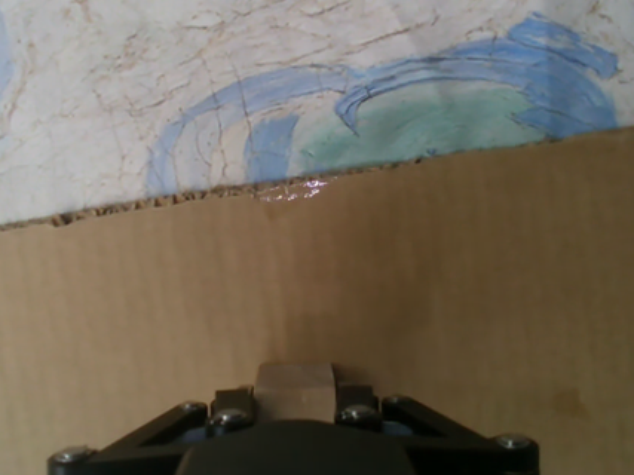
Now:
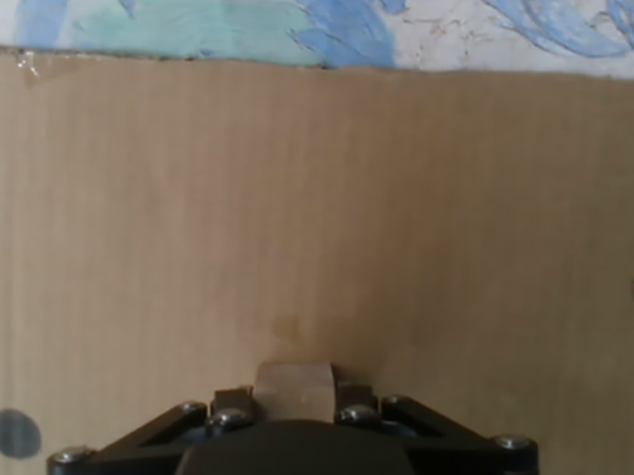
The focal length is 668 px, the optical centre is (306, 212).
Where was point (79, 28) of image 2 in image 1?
[308, 155]
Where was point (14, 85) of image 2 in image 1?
[255, 220]
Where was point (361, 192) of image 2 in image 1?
[612, 253]
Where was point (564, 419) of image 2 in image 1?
out of view
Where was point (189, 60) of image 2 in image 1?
[417, 161]
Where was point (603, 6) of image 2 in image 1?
out of view
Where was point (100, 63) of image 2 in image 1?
[335, 182]
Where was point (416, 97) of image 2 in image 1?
out of view
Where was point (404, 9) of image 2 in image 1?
[617, 71]
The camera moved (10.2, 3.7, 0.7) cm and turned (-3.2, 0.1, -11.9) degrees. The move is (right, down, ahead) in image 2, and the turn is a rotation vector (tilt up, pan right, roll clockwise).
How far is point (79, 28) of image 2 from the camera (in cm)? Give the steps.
Match in image 1: (308, 155)
Lens distortion: small
Without the rotation = (308, 155) rotated by (3.2, -0.1, 11.9) degrees = (323, 119)
Shift in x = 323 - 79 = 244 px
Pixels from centre = 323 - 306 = 17 px
Depth = (focal length * move right - pixels from centre * move ahead) / shift = (668 * 10.2 - 17 * 0.7) / 244 = (6813.6 - 11.9) / 244 = 6801.7 / 244 = 27.9 cm
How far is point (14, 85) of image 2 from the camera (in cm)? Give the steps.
Match in image 1: (255, 220)
Lens distortion: small
Without the rotation = (255, 220) rotated by (3.2, -0.1, 11.9) degrees = (257, 172)
Shift in x = 257 - 14 = 243 px
Pixels from centre = 257 - 306 = -49 px
Depth = (focal length * move right - pixels from centre * move ahead) / shift = (668 * 10.2 - (-49) * 0.7) / 243 = (6813.6 - (-34.3)) / 243 = 6847.9 / 243 = 28.2 cm
